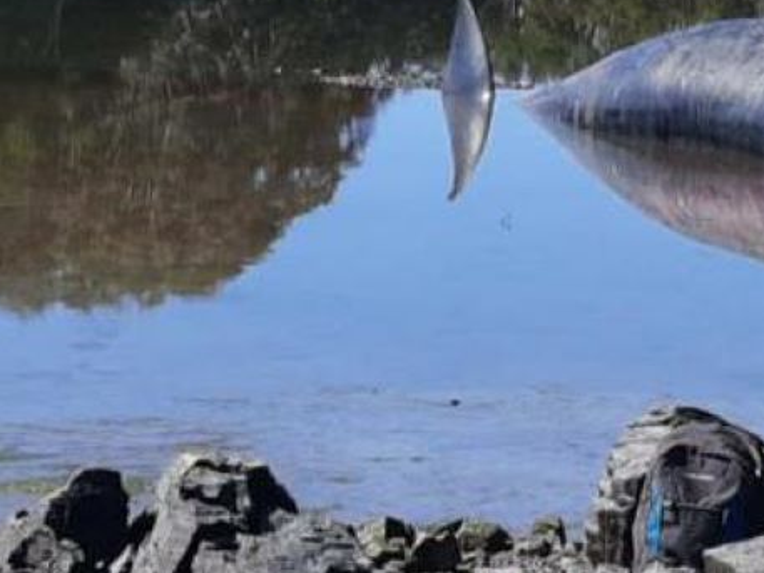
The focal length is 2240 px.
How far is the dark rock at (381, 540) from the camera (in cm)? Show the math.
Opposite edges: (355, 534), (416, 534)
True size ≈ 24.2 cm
Apparent size = 416 − 355 = 61 px
Depth = focal length × true size / apparent size = 2240 × 24.2 / 61 = 888.7 cm
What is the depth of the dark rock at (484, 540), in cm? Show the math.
Opposite edges: (456, 533), (512, 544)
True size ≈ 23.1 cm
Apparent size = √((512 − 456)² + (544 − 533)²) = 57 px
Depth = focal length × true size / apparent size = 2240 × 23.1 / 57 = 907.8 cm
